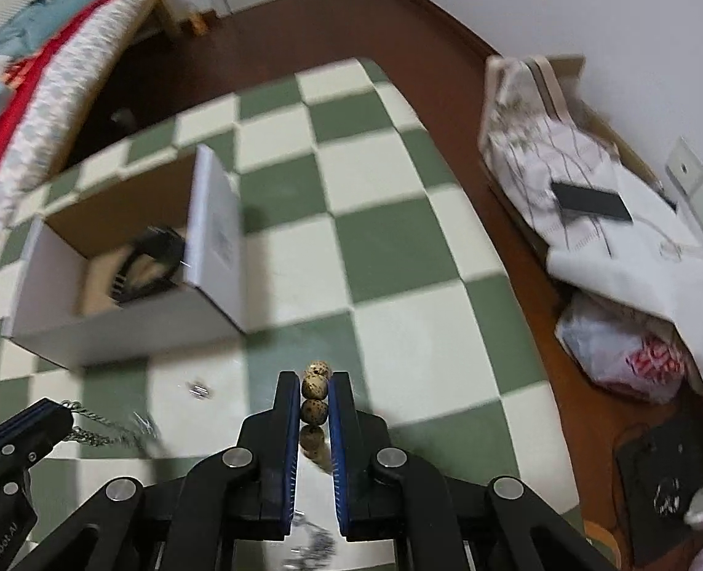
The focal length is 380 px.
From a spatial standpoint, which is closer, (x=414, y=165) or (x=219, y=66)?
(x=414, y=165)

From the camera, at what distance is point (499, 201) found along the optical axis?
814 millimetres

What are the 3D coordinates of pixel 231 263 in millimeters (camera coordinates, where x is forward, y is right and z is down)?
(247, -81, -15)

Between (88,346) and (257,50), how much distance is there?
157.7cm

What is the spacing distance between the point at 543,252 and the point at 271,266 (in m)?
0.532

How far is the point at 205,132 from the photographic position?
370mm

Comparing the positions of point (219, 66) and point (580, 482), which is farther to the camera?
point (219, 66)

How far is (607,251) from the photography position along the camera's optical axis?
0.487 metres

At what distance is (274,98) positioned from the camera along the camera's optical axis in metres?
0.378

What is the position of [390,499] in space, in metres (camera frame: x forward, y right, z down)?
(0.064, 0.008, 0.041)

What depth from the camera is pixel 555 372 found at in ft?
2.034

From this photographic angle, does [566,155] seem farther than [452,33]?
No

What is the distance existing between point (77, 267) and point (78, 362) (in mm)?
103

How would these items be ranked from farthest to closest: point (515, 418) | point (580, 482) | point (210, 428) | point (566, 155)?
point (566, 155) > point (580, 482) > point (210, 428) > point (515, 418)

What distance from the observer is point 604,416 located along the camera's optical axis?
56.1 centimetres

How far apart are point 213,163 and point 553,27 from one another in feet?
3.054

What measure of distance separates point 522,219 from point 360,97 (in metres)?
0.423

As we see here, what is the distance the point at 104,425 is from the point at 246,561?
14.6 centimetres

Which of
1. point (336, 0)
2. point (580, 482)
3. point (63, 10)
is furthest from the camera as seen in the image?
point (336, 0)

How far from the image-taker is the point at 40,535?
6.99 inches

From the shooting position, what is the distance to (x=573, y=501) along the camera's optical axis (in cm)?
16.6

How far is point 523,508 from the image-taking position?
2.15 inches

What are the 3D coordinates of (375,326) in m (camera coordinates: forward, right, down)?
(0.237, 0.015, 0.026)
